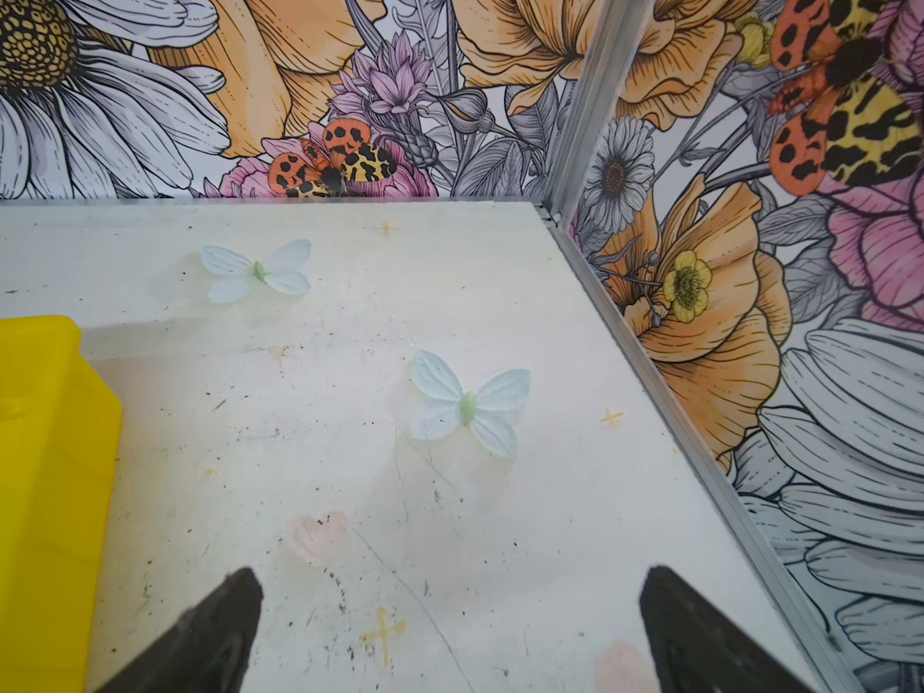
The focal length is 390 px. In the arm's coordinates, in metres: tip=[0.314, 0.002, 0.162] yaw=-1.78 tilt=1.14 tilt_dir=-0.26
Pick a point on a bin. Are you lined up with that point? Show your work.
Bin: at (10, 479)
Going straight down, the gripper lands at: (416, 645)
Gap right in the picture ≈ -0.183 m
Gap up in the picture ≈ 0.050 m
Picture right, in the arm's axes = (cos(yaw), sin(yaw)) = (cos(-1.78), sin(-1.78)) = (-0.208, -0.978)
Picture up, in the arm's axes = (-sin(yaw), cos(yaw)) = (0.978, -0.208)
Move = gap right × picture right + gap up × picture up = -0.183 × (-0.208, -0.978) + 0.050 × (0.978, -0.208) = (0.087, 0.169) m
New position = tip + move = (0.314, 0.002) + (0.087, 0.169) = (0.401, 0.171) m
Length of the move = √(0.087² + 0.169²) = 0.190 m
Lined up (within 0.02 m)? 0.190 ≥ 0.02, so no
